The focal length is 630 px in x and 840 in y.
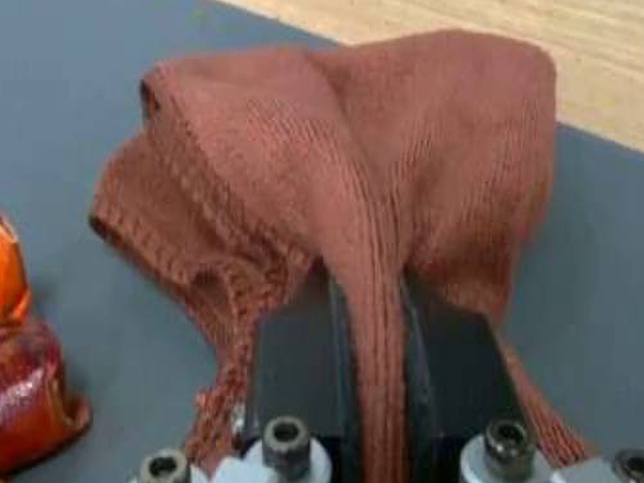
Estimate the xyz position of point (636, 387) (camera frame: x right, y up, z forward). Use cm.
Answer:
(7.5, -2.6, 14.9)

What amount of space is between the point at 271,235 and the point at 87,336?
66 millimetres

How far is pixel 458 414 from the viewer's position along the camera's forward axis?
0.297 ft

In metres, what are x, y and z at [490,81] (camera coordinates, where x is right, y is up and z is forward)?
(0.042, 0.030, 0.159)

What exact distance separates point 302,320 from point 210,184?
0.06m

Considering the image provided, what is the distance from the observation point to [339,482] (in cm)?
9.0

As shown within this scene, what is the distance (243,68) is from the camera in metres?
0.16

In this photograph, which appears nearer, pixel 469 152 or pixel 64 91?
pixel 469 152

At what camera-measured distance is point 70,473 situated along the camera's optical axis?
146 mm

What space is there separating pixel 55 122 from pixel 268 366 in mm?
180

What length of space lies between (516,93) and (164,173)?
3.68 inches

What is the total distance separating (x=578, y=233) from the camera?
0.598ft

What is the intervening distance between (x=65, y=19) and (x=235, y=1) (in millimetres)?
83

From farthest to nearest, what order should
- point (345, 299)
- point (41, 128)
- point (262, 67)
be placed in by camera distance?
point (41, 128) → point (262, 67) → point (345, 299)

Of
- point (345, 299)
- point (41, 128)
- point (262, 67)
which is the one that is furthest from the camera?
point (41, 128)

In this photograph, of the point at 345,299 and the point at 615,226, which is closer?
the point at 345,299

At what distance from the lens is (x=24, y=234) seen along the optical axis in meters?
0.20

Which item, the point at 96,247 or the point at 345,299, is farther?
the point at 96,247

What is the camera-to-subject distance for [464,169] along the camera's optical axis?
5.66 inches

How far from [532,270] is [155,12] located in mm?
203

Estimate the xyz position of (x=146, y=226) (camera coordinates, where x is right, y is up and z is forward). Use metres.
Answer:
(-0.048, 0.003, 0.170)

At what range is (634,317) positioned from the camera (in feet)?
0.53

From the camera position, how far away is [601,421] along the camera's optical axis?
0.14 meters
